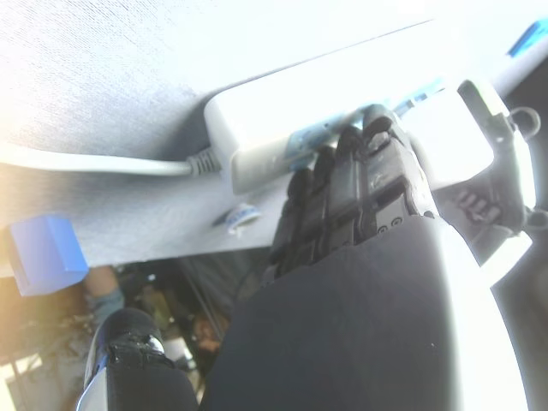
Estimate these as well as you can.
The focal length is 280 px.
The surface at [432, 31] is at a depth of 16.1cm.
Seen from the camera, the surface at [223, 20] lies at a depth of 10.0cm.
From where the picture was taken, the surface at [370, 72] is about 14.6cm away.
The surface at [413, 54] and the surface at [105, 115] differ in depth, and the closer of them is the surface at [105, 115].
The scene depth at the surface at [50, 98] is 9.0cm.
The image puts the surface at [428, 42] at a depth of 15.8cm.
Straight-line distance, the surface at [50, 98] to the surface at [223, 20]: 6.3cm.
